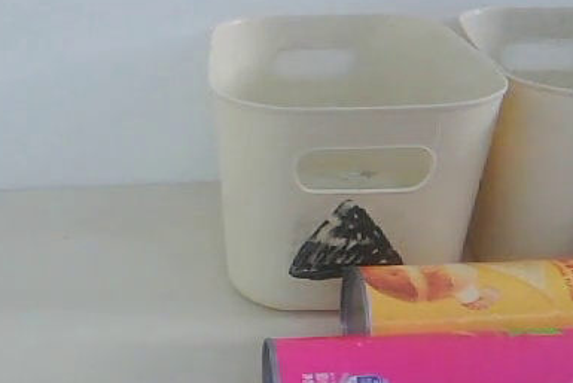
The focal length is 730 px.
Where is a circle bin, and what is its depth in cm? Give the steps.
Pixel: (357, 119)
Endpoints: (220, 164), (484, 160)
Apparent size = sqrt((484 - 220)**2 + (164 - 160)**2) = 264 px
Actual size ~ 15.9 cm
Distance = focal length * actual size / apparent size = 730 * 15.9 / 264 = 44.0 cm
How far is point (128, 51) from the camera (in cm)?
63.7
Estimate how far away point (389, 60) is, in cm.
61.9
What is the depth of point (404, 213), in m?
0.45
